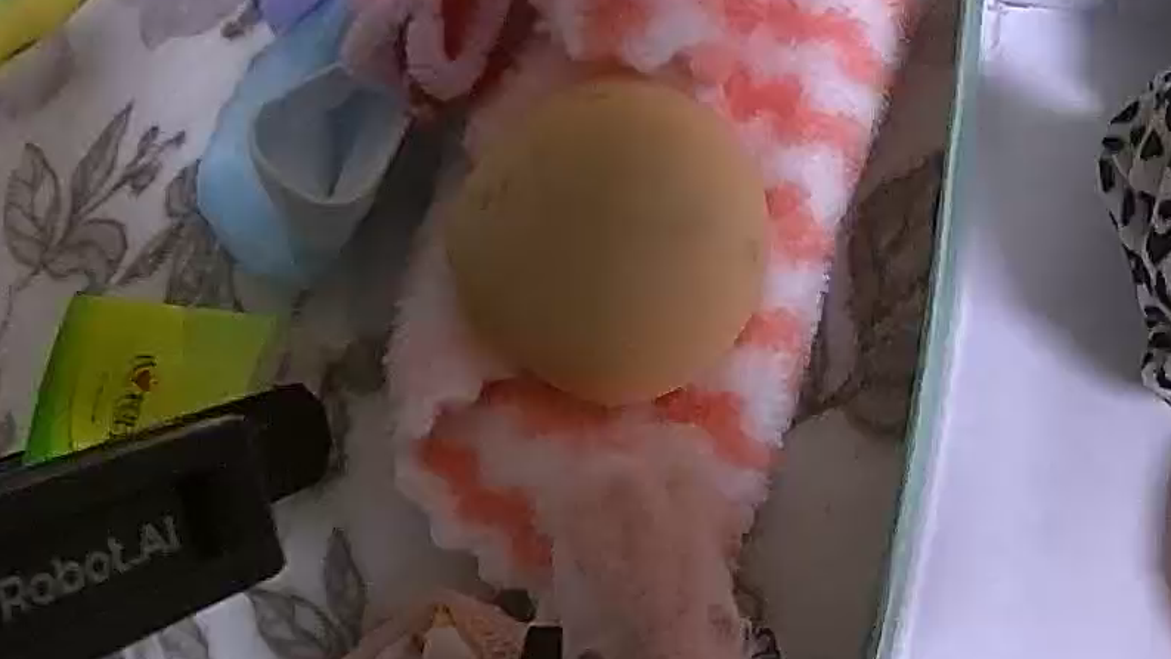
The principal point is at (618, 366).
Suppose the camera sits at the origin with axes x right, y down, z forward. Where, in centimeters, is the tan round puff? Answer: -0.4, -2.5, 13.1
